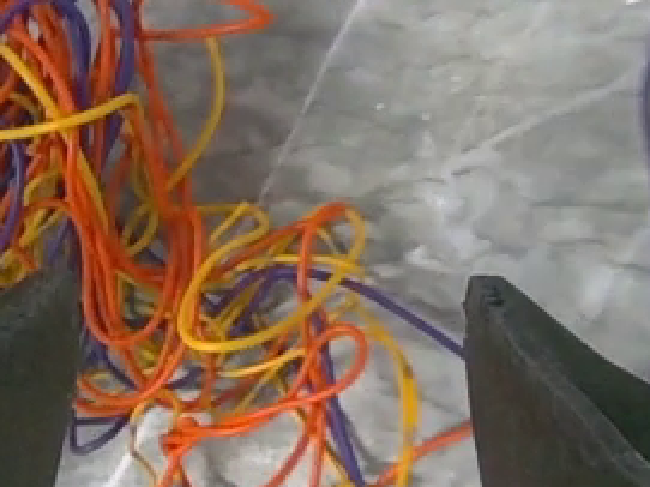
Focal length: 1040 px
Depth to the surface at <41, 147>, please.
0.195m
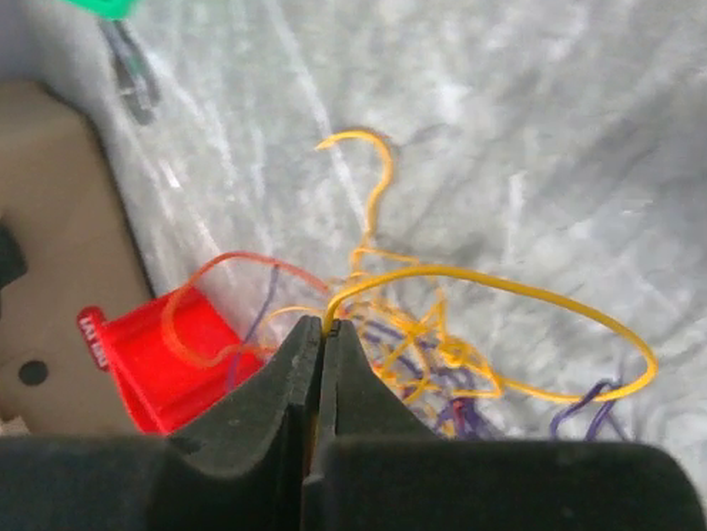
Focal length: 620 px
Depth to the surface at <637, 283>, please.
0.148m
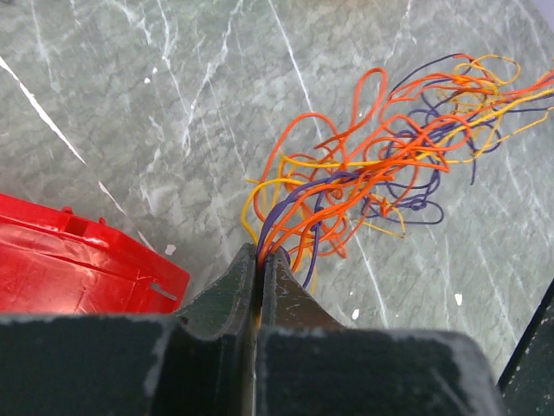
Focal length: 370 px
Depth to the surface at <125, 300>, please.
0.222m
